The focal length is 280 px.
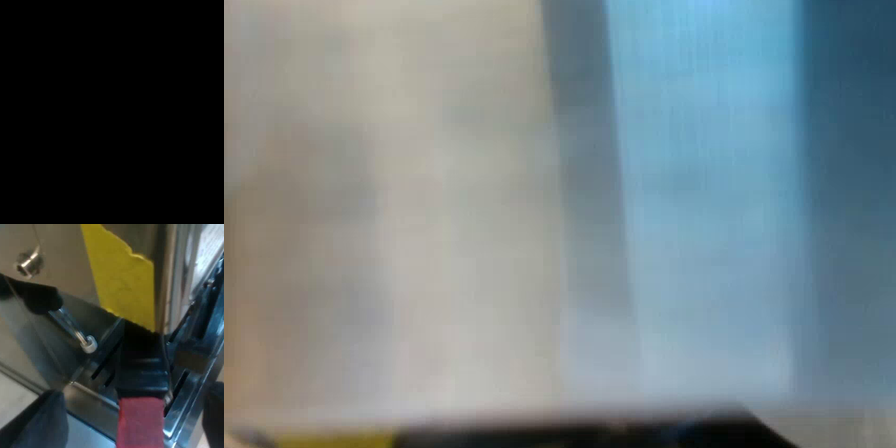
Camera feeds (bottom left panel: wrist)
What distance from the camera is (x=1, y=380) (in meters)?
0.304

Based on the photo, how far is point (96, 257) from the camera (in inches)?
3.55

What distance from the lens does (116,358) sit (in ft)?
0.969

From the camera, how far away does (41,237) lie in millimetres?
99

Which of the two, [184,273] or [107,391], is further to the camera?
[107,391]

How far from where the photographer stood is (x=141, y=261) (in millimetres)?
82

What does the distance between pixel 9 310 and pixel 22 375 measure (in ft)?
0.378

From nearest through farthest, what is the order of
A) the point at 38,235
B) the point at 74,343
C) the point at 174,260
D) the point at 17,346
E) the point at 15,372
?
the point at 174,260 < the point at 38,235 < the point at 17,346 < the point at 74,343 < the point at 15,372

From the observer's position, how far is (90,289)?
0.345ft

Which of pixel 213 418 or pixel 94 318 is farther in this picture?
pixel 94 318

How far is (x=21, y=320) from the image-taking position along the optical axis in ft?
0.667

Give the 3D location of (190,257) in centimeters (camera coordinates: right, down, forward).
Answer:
(2.3, -2.3, 8.3)

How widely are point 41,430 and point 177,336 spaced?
23.3 centimetres

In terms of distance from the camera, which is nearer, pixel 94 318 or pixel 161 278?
pixel 161 278

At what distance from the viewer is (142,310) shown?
0.322ft

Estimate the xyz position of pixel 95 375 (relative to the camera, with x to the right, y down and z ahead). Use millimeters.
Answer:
(-17, 40, 286)

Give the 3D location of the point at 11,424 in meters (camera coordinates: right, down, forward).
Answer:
(-0.031, 0.027, 0.088)

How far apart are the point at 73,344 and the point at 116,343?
55 millimetres

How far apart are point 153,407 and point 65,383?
206 millimetres

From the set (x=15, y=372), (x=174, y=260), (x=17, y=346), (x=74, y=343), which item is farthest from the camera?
(x=15, y=372)

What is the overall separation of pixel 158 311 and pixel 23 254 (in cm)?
5.8

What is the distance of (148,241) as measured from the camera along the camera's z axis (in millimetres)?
76
